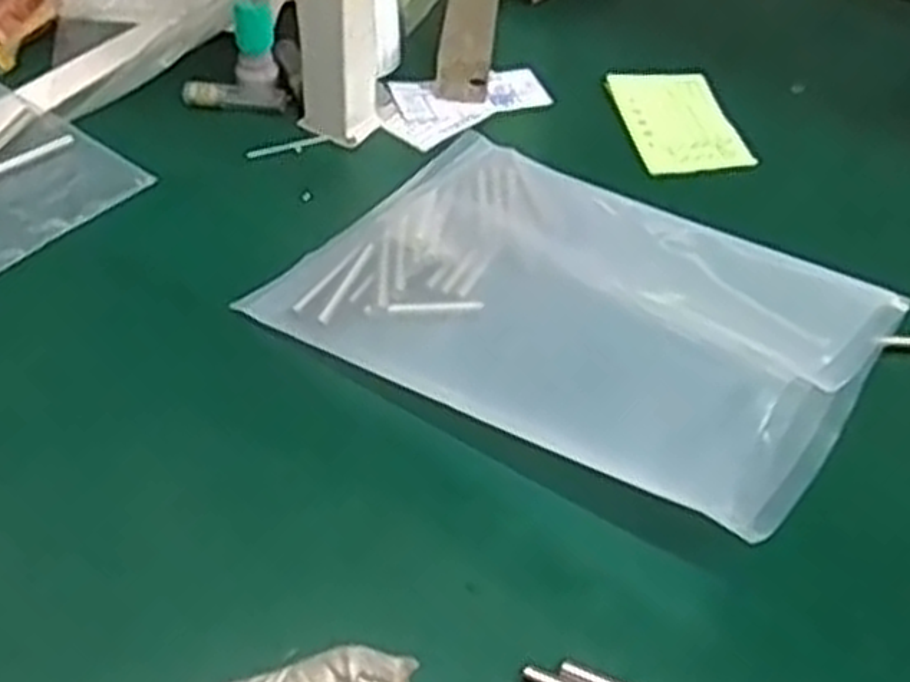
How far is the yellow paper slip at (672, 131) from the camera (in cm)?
66.9
